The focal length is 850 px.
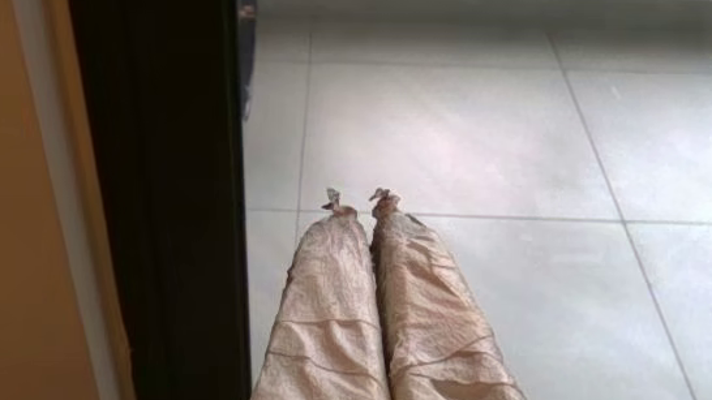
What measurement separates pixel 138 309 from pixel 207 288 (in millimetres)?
53

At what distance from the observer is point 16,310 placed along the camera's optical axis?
0.48 m

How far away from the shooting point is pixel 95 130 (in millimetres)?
517

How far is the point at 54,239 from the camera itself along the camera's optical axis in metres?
0.46

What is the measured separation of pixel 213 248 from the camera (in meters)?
0.60

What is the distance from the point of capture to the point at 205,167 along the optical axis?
559 millimetres

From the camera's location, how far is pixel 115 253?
580 mm

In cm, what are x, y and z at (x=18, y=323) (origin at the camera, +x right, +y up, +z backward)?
(-20.1, -7.4, -49.0)

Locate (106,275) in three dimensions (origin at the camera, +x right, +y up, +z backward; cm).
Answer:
(-17.2, -5.2, -57.5)

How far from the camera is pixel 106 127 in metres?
0.52

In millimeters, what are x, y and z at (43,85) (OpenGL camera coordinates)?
(-161, 59, -434)

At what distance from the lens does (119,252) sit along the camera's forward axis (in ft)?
1.90

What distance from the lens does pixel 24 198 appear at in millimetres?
445
